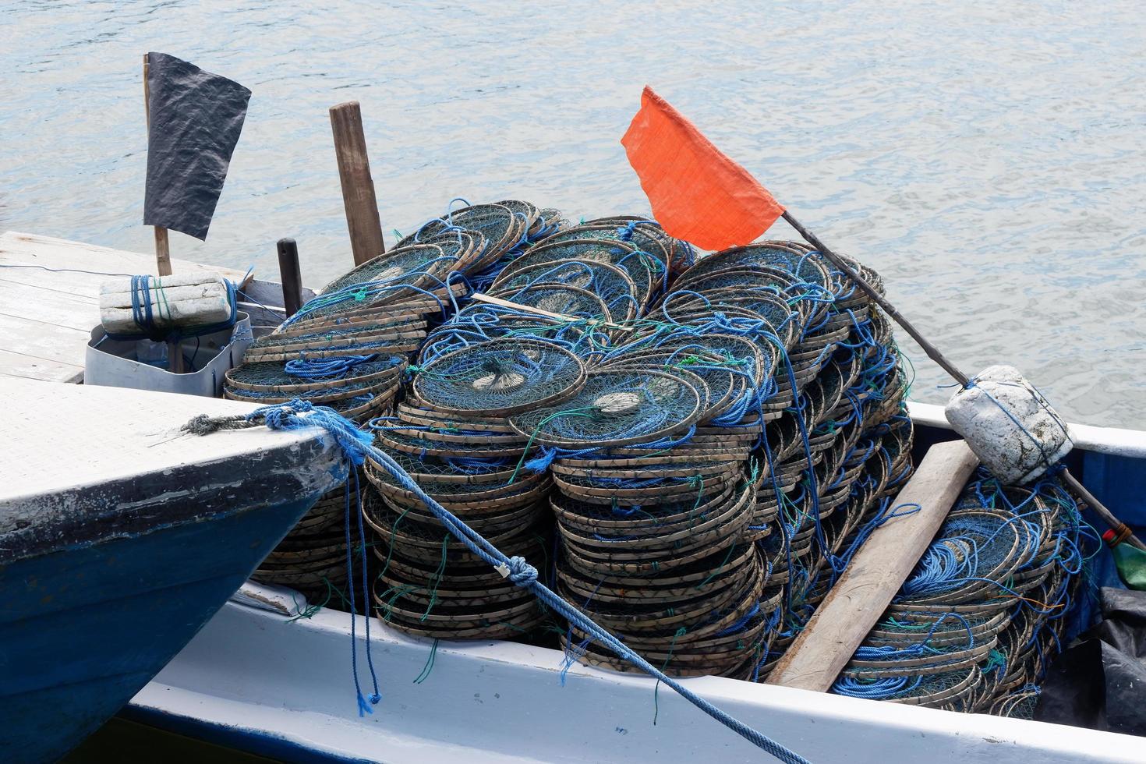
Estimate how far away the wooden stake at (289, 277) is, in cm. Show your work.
Edges: (284, 238), (294, 314)
Physical span ≈ 35.6 cm
Span in pixels = √((294 − 284)² + (314 − 238)²) = 77 px
Focal length ≈ 1120 px
Distance = focal length × physical span ÷ span in pixels = 1120 × 35.6 ÷ 77 = 517.8 cm
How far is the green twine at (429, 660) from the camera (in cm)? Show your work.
Edges: (440, 641), (418, 684)
Physical span ≈ 16.1 cm
Span in pixels = √((440 − 418)² + (684 − 641)²) = 48 px
Distance = focal length × physical span ÷ span in pixels = 1120 × 16.1 ÷ 48 = 375.7 cm
